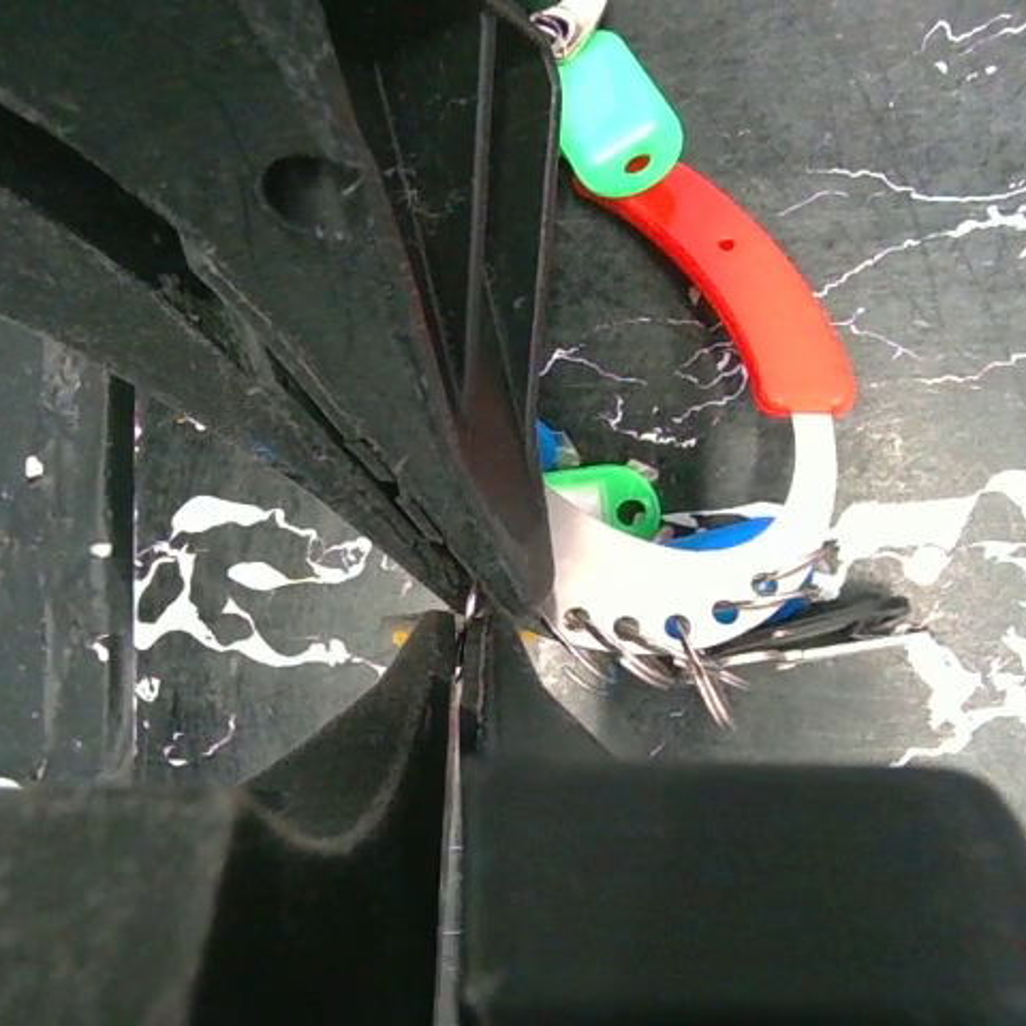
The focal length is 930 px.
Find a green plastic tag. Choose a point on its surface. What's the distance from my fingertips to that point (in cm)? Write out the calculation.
Where the fingertips would meet: at (463, 632), depth ~ 14.9 cm
Green plastic tag: at (620, 122), depth ~ 17.1 cm
Ahead = object depth - fingertip depth = 17.1 - 14.9 = 2.2 cm
Right of the fingertips ~ 2.8 cm
Down from the fingertips ~ -9.2 cm
Straight-line distance = sqrt(ahead**2 + right**2 + down**2) = sqrt(2.2**2 + 2.8**2 + (-9.2)**2) = 9.9 cm
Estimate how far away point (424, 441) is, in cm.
10.6
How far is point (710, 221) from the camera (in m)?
0.179
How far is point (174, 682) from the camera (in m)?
0.232
